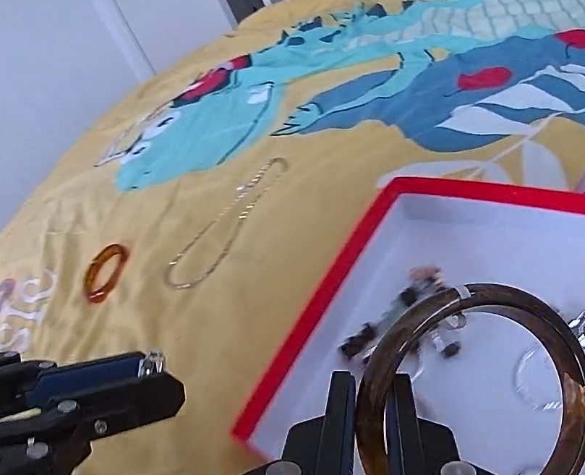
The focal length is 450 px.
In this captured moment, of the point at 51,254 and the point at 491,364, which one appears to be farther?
the point at 51,254

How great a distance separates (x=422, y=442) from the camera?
8.6cm

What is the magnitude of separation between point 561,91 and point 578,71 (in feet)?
0.192

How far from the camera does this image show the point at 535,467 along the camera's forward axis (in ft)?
0.547

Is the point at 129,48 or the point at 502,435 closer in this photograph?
the point at 502,435

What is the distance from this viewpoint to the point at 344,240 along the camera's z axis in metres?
0.340

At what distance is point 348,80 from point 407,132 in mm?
197

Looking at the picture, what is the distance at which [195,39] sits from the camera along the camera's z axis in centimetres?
203.4

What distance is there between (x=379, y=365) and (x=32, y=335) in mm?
526

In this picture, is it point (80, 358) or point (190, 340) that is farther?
point (80, 358)

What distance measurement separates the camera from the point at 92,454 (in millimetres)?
301

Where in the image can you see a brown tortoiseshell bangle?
(570,358)

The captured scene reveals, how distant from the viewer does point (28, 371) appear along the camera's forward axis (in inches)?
6.12

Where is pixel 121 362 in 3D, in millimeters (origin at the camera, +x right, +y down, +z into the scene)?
(-72, 50, 171)

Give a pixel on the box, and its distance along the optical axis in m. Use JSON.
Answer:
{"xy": [302, 358], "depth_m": 0.258}

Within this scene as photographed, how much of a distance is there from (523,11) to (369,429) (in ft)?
2.101

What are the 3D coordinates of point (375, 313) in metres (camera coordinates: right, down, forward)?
(0.052, 0.048, 0.277)

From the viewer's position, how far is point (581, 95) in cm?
33.0

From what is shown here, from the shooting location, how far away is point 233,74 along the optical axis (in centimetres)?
80.8
